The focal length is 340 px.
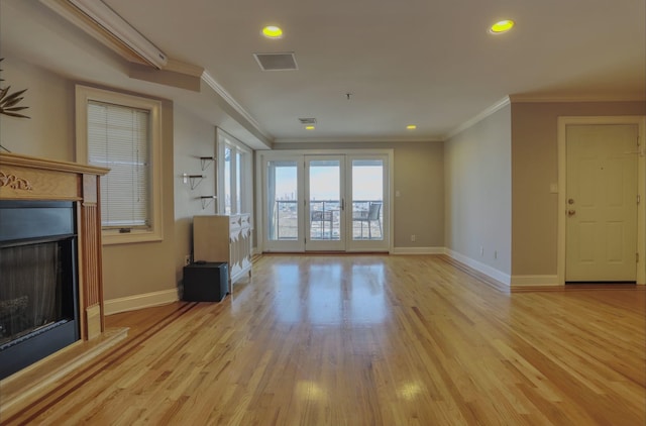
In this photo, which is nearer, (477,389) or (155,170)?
(477,389)

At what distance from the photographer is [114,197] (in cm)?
321

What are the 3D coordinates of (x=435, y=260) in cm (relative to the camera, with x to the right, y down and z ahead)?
(197, 84, 598)

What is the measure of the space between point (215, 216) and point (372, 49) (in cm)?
238

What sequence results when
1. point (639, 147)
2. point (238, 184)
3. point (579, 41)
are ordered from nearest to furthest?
point (579, 41) < point (639, 147) < point (238, 184)

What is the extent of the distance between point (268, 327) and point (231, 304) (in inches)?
33.1

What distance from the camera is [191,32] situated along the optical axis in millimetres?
2521

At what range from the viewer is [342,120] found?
5.25 meters

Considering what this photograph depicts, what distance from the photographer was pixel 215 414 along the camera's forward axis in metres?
1.66

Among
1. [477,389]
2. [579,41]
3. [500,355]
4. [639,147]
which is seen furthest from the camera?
[639,147]

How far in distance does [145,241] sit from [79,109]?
4.26 feet

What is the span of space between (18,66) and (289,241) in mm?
4977

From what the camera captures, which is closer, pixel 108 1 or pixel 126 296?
pixel 108 1

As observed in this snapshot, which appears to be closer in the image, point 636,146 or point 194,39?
point 194,39

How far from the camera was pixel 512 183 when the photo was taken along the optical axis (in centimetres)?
411

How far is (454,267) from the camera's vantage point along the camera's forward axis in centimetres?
540

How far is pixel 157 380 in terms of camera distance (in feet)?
6.48

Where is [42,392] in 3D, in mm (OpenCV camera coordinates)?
(-1507, 964, 1835)

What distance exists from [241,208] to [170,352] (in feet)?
12.8

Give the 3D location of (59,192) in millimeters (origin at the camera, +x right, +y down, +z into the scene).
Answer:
(-1630, -128, 2105)

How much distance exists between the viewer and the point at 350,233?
692cm

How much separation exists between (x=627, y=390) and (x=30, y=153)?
4.22 metres

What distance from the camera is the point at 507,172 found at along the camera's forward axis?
4.20m
